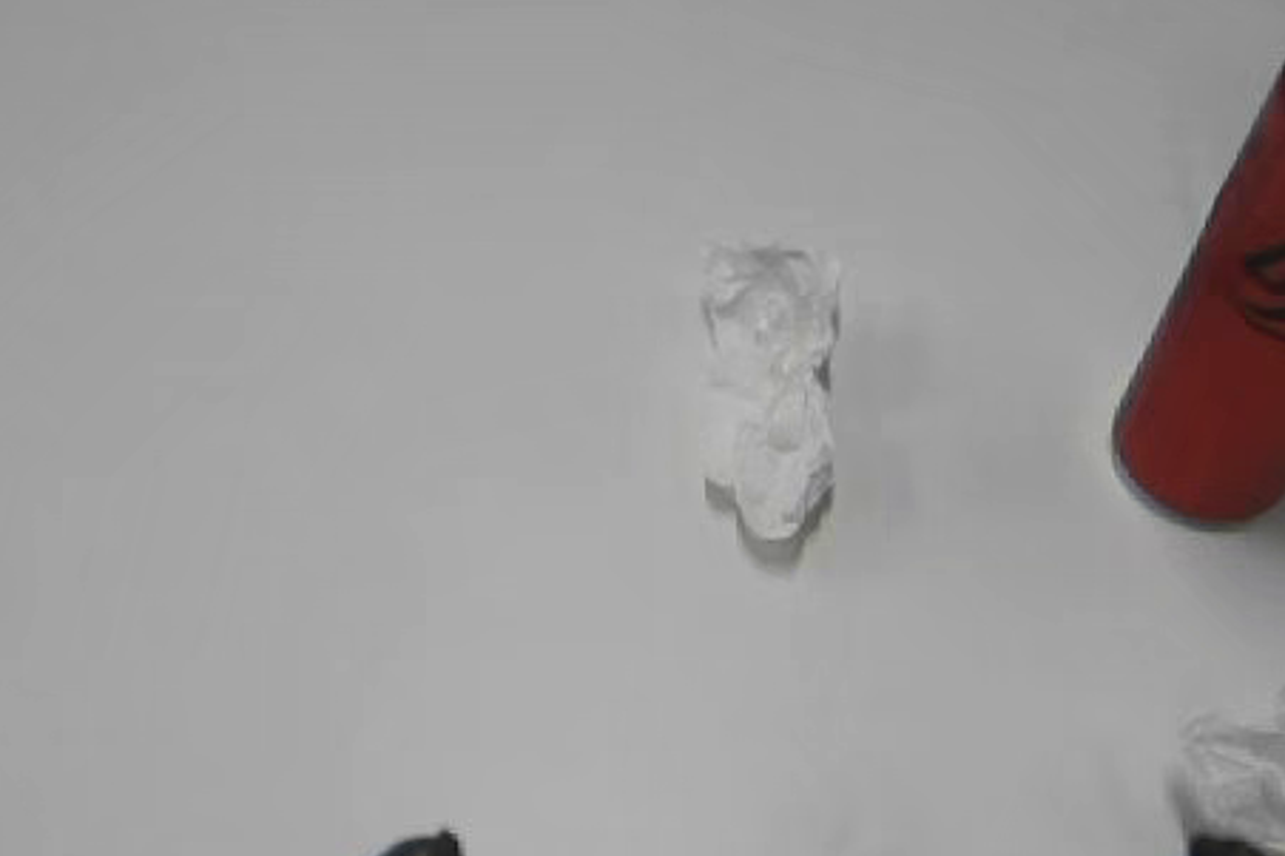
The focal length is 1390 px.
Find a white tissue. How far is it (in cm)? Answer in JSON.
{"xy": [769, 294], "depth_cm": 41.8}
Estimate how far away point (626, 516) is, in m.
0.395
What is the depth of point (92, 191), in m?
0.442
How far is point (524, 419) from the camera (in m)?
0.410
